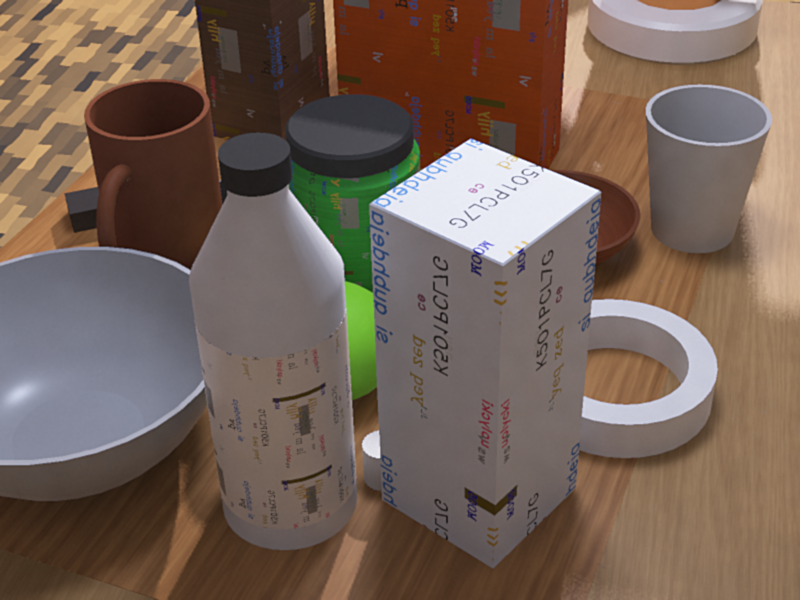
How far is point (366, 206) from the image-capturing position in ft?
2.360

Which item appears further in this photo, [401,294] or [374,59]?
[374,59]

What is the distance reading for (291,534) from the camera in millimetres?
628

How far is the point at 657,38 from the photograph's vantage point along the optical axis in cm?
101.7

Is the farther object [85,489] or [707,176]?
[707,176]

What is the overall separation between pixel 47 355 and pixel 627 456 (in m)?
0.328

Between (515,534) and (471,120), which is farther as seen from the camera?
(471,120)

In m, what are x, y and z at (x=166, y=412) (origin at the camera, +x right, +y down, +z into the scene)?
(-0.127, 0.061, 0.705)

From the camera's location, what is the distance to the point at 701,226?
0.809m

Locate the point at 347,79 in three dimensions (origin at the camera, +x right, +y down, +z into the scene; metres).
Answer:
(-0.036, -0.152, 0.893)

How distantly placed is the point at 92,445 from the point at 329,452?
0.155 metres

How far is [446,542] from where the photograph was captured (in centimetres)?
63.6

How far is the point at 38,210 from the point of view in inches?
81.97

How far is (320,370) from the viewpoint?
1.889 ft

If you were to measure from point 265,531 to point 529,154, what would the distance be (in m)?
0.357

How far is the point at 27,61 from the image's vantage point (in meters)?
2.502

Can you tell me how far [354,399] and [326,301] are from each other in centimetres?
15.9
